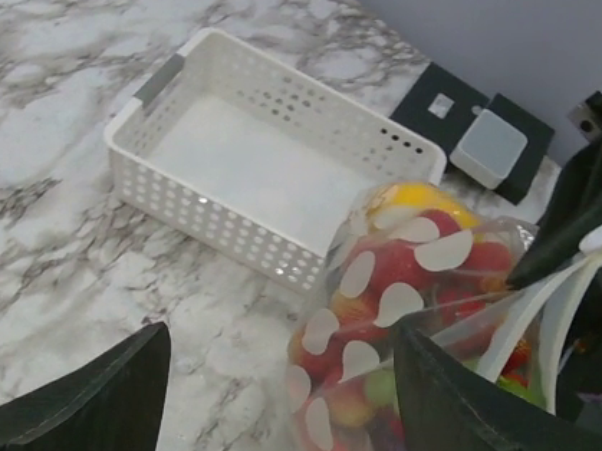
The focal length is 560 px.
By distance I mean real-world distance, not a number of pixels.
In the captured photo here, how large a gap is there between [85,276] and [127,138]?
0.435ft

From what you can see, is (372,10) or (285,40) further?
(372,10)

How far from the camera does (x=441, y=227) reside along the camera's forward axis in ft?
0.872

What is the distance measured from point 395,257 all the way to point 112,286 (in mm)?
331

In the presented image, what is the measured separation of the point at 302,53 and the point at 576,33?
0.359 meters

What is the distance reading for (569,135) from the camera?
0.808 m

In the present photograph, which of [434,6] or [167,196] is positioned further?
[434,6]

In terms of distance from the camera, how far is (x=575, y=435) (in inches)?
2.92

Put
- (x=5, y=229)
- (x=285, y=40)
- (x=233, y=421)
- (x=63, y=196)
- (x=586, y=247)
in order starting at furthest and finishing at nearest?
(x=285, y=40) → (x=63, y=196) → (x=5, y=229) → (x=233, y=421) → (x=586, y=247)

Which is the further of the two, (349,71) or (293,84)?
(349,71)

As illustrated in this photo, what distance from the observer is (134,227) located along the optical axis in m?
0.548

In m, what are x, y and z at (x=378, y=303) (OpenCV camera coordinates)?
(0.035, 0.035, 0.252)

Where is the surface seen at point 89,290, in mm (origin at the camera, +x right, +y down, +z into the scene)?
(-188, 58, 497)

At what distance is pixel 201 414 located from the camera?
18.27 inches

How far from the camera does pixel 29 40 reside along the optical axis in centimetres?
64.7

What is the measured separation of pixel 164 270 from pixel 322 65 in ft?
1.277

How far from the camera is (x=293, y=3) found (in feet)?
2.745

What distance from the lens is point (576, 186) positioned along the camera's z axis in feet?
0.806

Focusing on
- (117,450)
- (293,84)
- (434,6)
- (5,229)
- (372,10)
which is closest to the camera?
(117,450)

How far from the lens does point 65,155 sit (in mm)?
572

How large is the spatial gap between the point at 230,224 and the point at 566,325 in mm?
345

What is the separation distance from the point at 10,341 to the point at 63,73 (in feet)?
1.041

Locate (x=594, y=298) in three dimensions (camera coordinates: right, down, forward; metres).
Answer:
(0.267, 0.066, 0.504)
